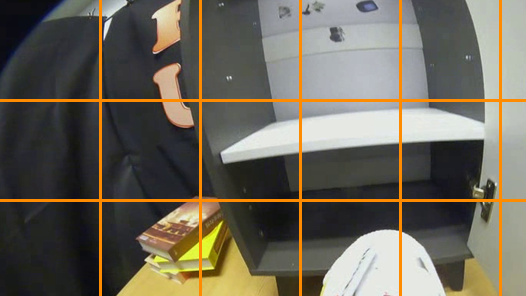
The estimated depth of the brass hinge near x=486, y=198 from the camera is 20.7 cm.
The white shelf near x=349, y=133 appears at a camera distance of 29.4 cm.
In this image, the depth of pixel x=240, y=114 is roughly 39.7 cm.
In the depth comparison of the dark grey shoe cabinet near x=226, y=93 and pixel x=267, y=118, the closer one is the dark grey shoe cabinet near x=226, y=93.
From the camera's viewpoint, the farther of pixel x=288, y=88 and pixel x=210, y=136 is pixel x=288, y=88.
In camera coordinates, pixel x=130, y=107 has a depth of 95.3 cm.
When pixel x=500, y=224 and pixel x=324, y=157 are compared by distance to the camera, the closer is pixel x=500, y=224.
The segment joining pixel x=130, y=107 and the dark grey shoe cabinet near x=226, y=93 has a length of 79.3 cm.
